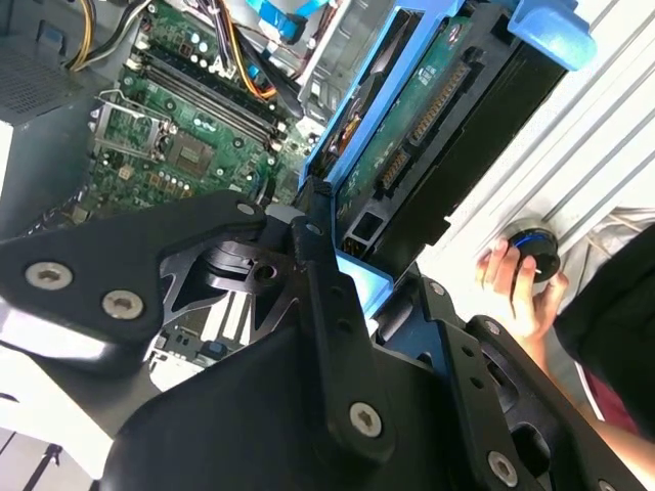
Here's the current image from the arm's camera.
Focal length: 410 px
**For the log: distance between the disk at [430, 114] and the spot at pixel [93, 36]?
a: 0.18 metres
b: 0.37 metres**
b

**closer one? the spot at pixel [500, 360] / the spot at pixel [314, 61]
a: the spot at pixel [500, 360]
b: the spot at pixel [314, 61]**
a

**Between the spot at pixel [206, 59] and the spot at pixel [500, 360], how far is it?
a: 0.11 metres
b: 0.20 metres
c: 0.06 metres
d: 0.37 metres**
d

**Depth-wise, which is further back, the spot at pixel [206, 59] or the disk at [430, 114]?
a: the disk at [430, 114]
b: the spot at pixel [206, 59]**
b

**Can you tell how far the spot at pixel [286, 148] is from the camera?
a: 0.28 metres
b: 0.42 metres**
b

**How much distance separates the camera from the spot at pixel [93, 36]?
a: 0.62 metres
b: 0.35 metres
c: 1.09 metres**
b

